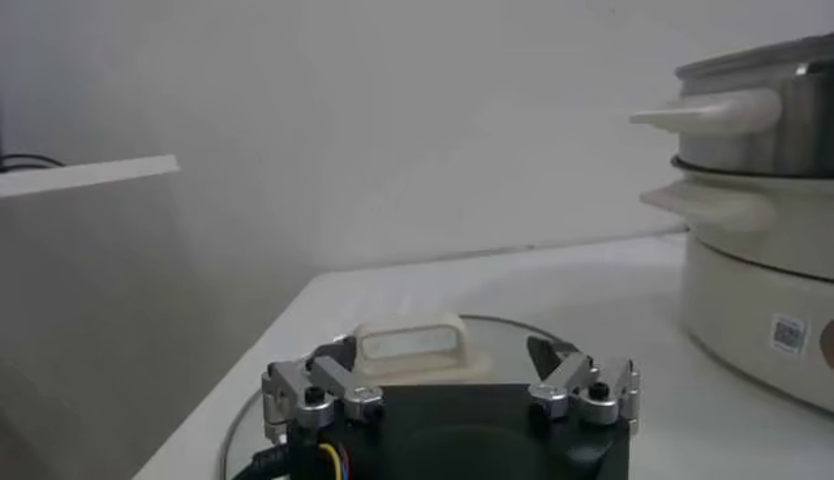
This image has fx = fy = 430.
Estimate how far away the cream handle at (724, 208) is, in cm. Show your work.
Actual size: about 8.6 cm
Edges: (643, 194), (774, 218)
Apparent size = sqrt((774 - 643)^2 + (218 - 194)^2) = 133 px
Depth = focal length * actual size / apparent size = 430 * 8.6 / 133 = 27.8 cm
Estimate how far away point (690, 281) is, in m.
0.36
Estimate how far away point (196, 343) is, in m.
0.76
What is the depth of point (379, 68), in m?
0.61
